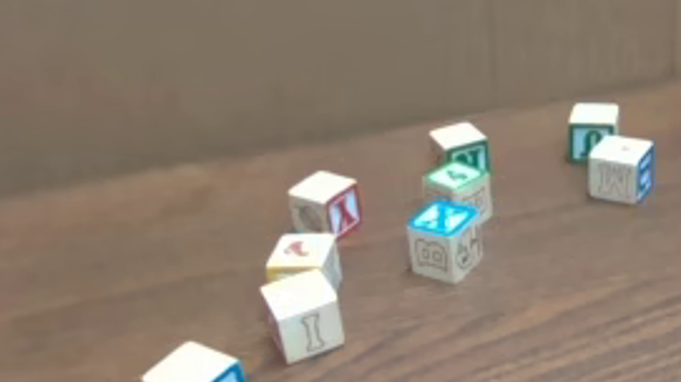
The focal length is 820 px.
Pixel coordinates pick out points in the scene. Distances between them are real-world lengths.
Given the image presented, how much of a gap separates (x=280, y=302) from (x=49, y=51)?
1.053 feet

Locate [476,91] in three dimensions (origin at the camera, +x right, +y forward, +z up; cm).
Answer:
(10.9, 63.9, 7.8)

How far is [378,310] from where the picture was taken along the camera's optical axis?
42.3 cm

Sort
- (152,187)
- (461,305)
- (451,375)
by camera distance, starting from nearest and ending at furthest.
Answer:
(451,375) < (461,305) < (152,187)

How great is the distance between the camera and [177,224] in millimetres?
548

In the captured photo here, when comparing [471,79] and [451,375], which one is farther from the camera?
[471,79]

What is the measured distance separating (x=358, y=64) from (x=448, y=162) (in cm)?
14.6

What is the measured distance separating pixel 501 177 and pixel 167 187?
24.0 centimetres

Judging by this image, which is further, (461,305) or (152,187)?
(152,187)

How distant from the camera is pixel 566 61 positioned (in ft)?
2.072

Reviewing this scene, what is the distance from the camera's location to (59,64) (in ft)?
2.015

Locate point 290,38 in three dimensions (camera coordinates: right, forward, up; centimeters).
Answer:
(-3.5, 61.4, 11.2)

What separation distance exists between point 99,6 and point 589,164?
357 millimetres

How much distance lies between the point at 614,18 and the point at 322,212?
0.300 metres

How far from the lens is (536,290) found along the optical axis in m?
0.415

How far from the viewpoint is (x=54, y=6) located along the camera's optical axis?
597 millimetres

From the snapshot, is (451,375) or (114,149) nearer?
(451,375)

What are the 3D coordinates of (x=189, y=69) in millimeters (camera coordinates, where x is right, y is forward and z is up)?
(-109, 620, 90)

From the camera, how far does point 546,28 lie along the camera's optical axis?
620mm

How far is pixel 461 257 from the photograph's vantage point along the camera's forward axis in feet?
1.413

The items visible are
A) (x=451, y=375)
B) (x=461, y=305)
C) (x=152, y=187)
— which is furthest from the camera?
(x=152, y=187)

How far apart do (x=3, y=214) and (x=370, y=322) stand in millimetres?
317

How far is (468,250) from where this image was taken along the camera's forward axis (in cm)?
43.4
